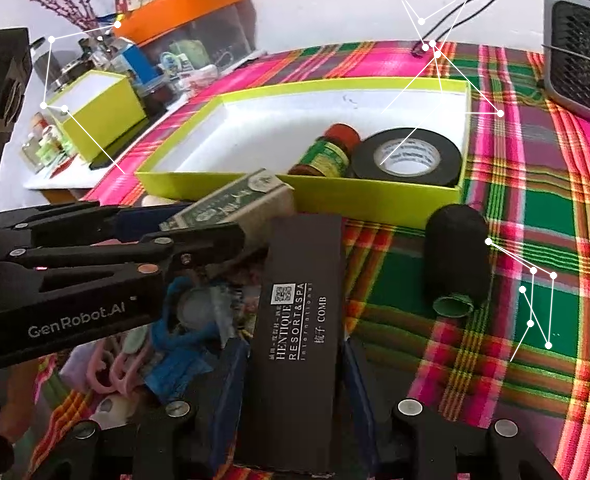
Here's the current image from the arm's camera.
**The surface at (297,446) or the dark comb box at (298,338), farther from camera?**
the dark comb box at (298,338)

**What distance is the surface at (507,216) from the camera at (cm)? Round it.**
around 16 cm

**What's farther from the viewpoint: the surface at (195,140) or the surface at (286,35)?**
the surface at (286,35)

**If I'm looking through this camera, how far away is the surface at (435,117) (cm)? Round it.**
around 25 cm

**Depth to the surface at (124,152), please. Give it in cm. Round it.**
around 46 cm

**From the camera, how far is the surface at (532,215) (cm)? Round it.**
around 16 cm

